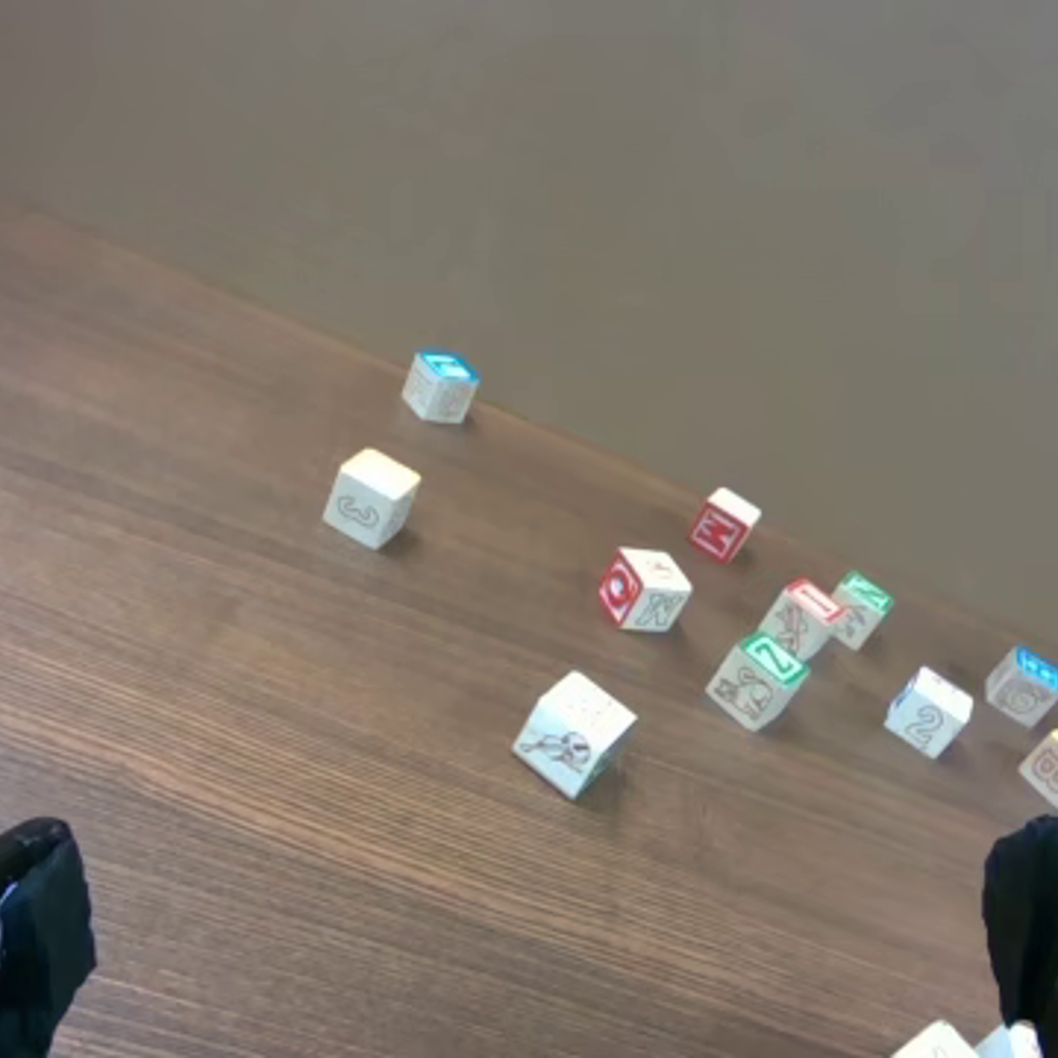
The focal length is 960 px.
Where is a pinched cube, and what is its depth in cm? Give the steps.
Pixel: (648, 586)
Opposite edges: (624, 628), (665, 554)
Span in the image = sqrt((665 - 624)^2 + (628 - 554)^2) = 85 px
Actual span ≈ 4.2 cm
Depth = focal length * actual span / span in the image = 960 * 4.2 / 85 = 47.4 cm
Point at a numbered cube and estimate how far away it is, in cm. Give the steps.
Pixel: (574, 733)
Opposite edges: (542, 773), (603, 694)
Span in the image = sqrt((603 - 542)^2 + (773 - 694)^2) = 100 px
Actual span ≈ 3.7 cm
Depth = focal length * actual span / span in the image = 960 * 3.7 / 100 = 35.5 cm
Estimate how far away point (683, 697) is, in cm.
43.9
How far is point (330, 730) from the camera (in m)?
0.33
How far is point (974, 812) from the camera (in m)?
0.46
